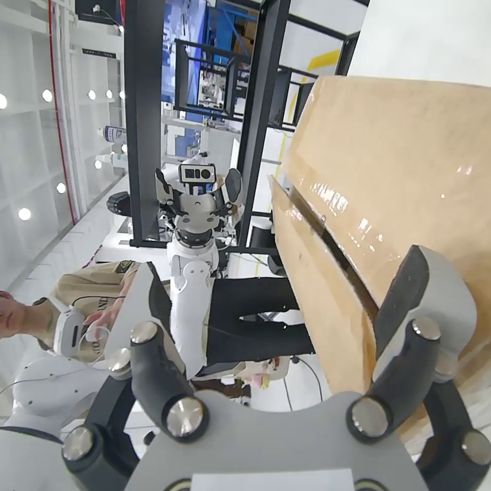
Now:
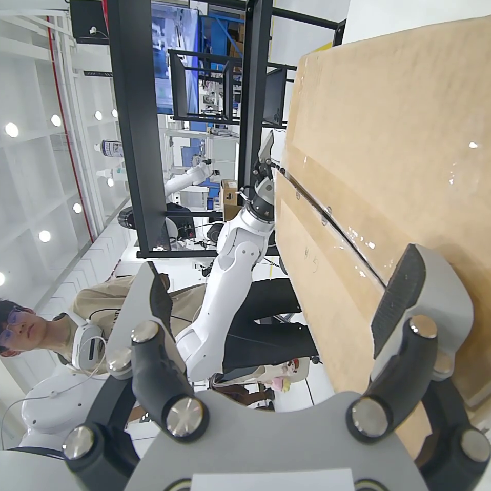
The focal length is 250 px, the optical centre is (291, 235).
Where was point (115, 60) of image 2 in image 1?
[128, 47]
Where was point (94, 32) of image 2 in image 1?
[97, 10]
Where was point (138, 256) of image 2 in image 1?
[129, 243]
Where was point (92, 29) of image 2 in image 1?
[95, 7]
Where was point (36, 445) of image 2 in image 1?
[21, 425]
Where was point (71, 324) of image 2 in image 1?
[53, 310]
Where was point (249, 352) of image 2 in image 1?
[233, 348]
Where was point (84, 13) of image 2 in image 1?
out of view
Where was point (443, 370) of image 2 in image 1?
on the gripper
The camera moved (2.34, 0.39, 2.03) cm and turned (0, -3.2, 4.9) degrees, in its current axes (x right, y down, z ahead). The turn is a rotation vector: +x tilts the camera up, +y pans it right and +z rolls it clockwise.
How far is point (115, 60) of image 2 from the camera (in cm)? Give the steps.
Same point in image 1: (128, 47)
Lens distortion: too large to triangulate
Depth: about 52.9 cm
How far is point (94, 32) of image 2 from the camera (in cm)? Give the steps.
Same point in image 1: (97, 10)
Lens distortion: too large to triangulate
Depth: about 244.2 cm
